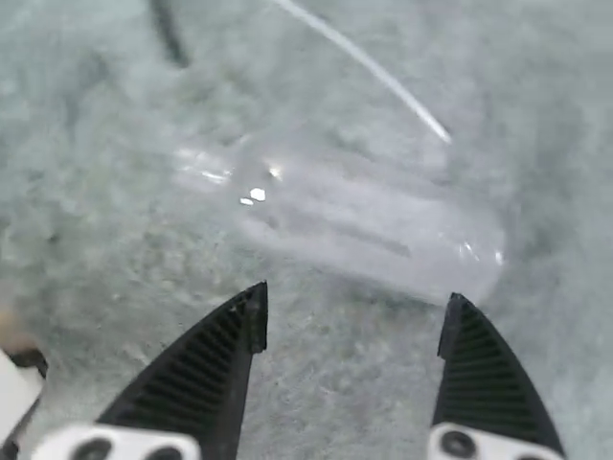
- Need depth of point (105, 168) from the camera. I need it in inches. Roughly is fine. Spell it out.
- six inches
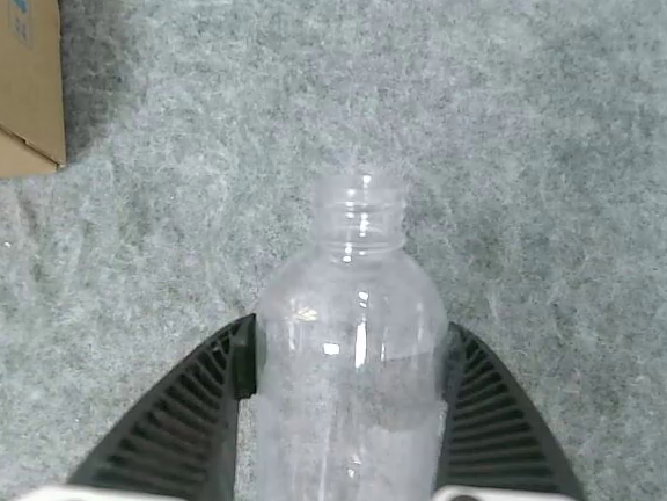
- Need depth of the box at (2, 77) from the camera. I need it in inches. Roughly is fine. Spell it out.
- six inches
